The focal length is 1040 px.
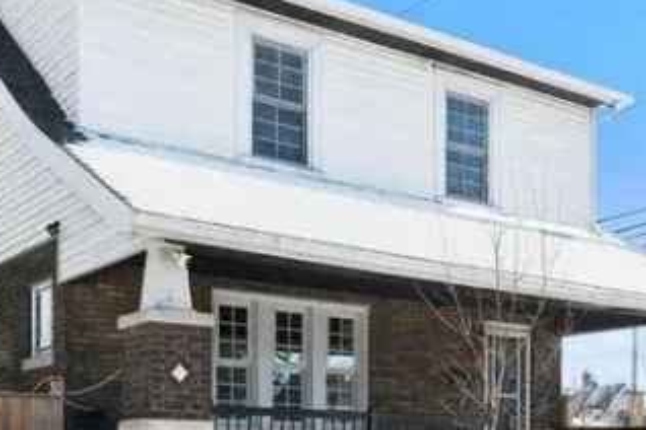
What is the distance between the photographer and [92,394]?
11632 mm

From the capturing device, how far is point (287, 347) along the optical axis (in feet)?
45.0

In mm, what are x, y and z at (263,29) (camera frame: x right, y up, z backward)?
(-790, 2448, -13926)

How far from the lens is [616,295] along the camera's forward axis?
13.3 meters

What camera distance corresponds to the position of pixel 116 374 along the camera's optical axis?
1147 cm

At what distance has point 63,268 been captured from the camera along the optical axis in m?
12.0

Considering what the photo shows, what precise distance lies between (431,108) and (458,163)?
0.97 m

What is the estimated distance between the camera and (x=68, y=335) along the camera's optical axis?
11924 mm

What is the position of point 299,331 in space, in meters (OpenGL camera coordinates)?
(-0.31, -1.57, -13.86)

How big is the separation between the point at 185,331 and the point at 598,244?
8.63 metres

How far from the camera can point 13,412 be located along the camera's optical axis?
10.6 metres

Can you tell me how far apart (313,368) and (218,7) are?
16.0 ft

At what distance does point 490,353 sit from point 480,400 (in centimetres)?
76

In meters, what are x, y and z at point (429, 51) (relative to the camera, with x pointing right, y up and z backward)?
(1.58, 2.41, -15.53)

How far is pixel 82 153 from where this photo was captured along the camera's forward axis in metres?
11.2

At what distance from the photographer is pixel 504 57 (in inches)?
636
